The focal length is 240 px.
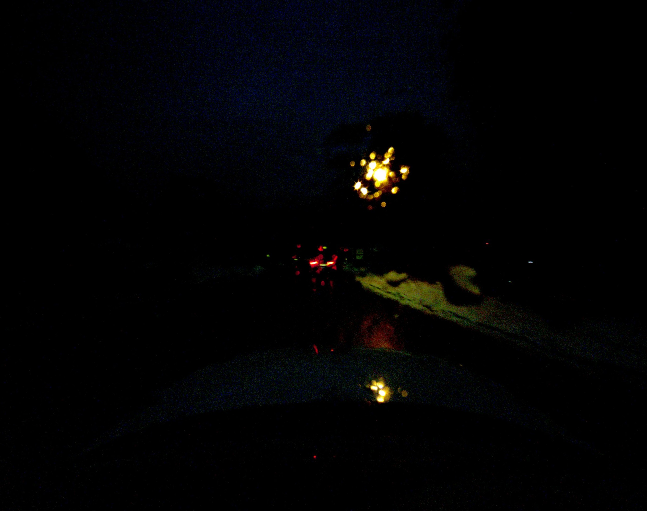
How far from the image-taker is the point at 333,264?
59.8ft

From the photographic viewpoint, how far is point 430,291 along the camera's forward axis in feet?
29.0

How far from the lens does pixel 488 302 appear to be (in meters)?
6.65

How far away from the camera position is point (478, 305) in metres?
6.54

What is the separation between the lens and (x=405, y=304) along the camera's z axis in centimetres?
761

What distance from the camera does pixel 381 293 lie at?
9410 mm

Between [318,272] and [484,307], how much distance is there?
12839mm

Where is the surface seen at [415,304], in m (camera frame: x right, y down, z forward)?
(2.63, 1.50, 7.26)

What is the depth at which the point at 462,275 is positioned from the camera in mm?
9323

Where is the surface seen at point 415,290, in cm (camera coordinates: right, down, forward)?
(331, 136, 915)

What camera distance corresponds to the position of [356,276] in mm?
17072

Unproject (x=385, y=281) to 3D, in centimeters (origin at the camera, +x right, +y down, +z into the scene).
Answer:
(305, 142, 1288)

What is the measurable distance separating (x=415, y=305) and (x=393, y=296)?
1561mm

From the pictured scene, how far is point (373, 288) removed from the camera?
11.0 meters
